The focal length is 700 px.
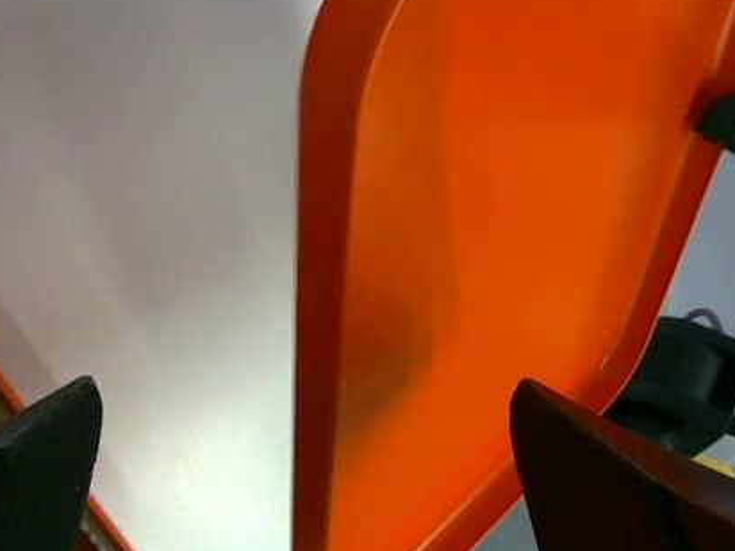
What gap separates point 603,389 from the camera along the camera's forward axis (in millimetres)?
273

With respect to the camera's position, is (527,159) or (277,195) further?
(277,195)

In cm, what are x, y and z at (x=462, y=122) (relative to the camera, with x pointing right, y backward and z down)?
(1.8, -13.3, -2.8)

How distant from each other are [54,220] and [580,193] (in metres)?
0.170

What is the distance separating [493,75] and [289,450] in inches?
10.33

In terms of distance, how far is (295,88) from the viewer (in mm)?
316

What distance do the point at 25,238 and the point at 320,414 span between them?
154mm

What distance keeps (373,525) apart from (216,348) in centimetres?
14.9

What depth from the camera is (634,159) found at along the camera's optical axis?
212mm

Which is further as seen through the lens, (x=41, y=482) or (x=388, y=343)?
(x=388, y=343)

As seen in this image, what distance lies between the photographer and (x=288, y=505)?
1.184 ft

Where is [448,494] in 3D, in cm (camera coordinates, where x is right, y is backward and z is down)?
(2.4, -20.9, 6.6)

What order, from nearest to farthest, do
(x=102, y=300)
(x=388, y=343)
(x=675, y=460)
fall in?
(x=675, y=460) < (x=388, y=343) < (x=102, y=300)

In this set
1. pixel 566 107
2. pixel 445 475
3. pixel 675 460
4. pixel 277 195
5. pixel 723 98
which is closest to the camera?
pixel 675 460

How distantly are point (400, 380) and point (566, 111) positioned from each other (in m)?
0.073

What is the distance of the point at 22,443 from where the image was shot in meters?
0.100

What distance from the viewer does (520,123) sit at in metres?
0.151

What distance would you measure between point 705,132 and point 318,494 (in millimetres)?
174

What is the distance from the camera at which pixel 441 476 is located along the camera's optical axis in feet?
0.655

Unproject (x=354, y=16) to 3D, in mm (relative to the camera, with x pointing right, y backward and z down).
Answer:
(-2, -96, -35)

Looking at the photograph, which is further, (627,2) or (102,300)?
(102,300)

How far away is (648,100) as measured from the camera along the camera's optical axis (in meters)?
0.201

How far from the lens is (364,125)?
97mm
